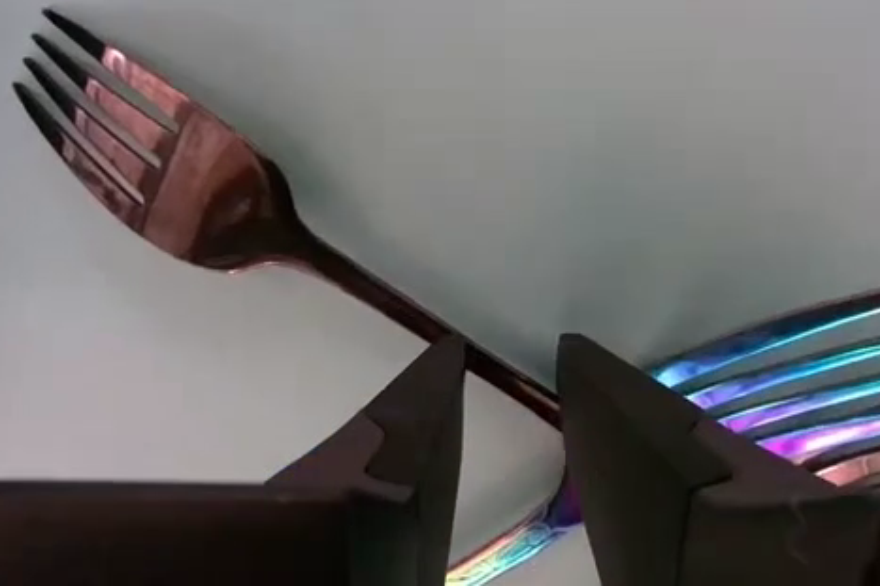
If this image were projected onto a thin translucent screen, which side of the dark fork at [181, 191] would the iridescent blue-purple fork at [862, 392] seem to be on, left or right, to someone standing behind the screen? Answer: left
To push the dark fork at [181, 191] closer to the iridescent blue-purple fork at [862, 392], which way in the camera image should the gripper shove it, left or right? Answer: right
